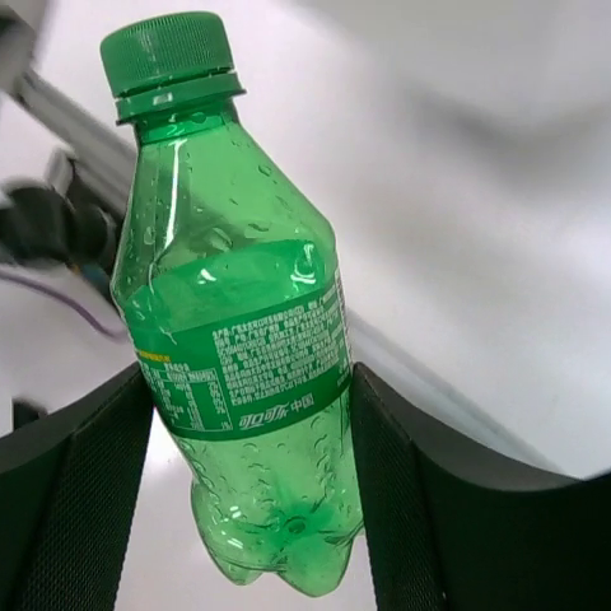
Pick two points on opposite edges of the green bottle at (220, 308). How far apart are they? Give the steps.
Physical size: about 5.0 cm
Edges: (126, 322), (341, 291)
Size in the image = sqrt((341 - 126)^2 + (322 - 291)^2) = 217 px
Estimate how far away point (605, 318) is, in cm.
33.3
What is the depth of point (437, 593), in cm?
7.3
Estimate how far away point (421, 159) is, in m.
0.391
